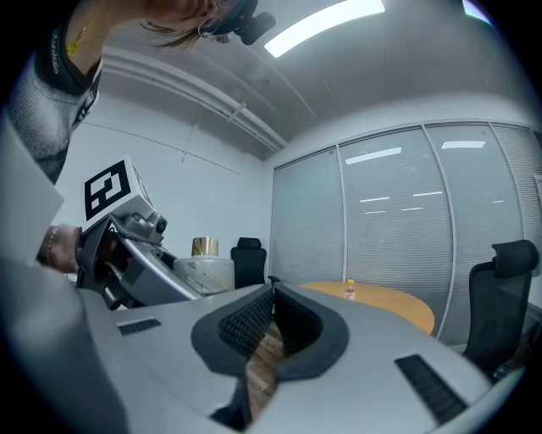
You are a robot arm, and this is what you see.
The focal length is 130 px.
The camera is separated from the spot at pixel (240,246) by 1.68 m.
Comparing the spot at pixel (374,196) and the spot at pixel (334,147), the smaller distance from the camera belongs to the spot at pixel (374,196).
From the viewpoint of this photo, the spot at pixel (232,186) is 1.77 m away.
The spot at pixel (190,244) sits 1.33 m from the camera.
